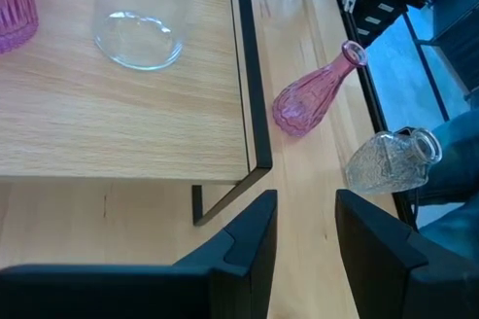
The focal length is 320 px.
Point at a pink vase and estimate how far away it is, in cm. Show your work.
Position in the image: (302, 103)
Edges: (281, 126), (361, 46)
Size in the image = √((361 - 281)² + (126 - 46)²) = 113 px
Actual size ≈ 14.7 cm
Depth = focal length · actual size / size in the image = 320 · 14.7 / 113 = 41.6 cm
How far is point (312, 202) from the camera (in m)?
0.413
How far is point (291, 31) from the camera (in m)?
0.539
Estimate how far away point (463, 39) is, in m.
2.598
